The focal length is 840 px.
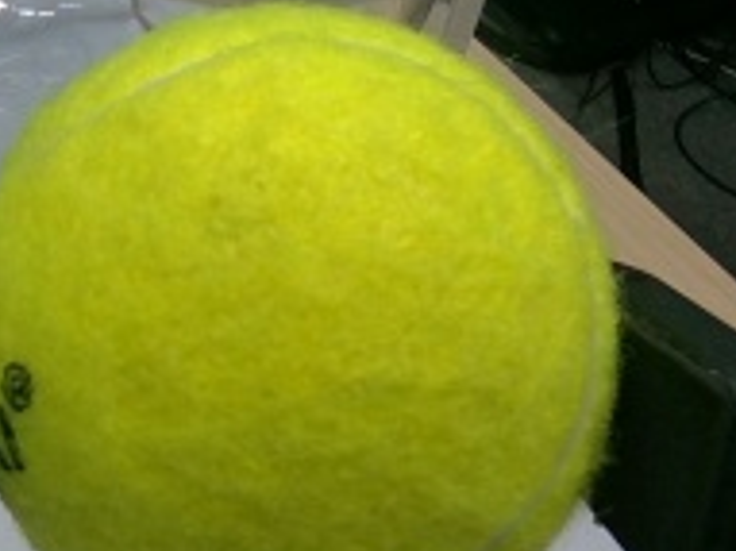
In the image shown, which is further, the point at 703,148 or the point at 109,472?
the point at 703,148

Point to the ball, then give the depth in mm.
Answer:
(287,314), 64 mm

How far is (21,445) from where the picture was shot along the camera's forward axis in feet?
0.23

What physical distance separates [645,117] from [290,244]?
5.573 feet

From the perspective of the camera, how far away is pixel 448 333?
0.07 m

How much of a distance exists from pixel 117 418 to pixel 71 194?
1.9 centimetres

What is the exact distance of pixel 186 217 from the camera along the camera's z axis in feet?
0.21

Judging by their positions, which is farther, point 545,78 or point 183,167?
point 545,78

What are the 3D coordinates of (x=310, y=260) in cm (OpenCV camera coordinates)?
(-0.5, -0.1, 6.4)

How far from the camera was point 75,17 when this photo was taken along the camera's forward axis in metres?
0.42

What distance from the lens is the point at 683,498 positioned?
0.269ft

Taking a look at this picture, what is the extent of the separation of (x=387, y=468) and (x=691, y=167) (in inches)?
64.83

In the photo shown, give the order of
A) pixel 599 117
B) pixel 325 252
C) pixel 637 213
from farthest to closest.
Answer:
pixel 599 117, pixel 637 213, pixel 325 252

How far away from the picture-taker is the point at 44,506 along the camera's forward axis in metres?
0.07

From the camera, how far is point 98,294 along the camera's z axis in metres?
0.06

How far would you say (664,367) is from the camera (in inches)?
3.33

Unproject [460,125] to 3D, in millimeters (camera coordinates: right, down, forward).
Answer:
(7, -12, 71)
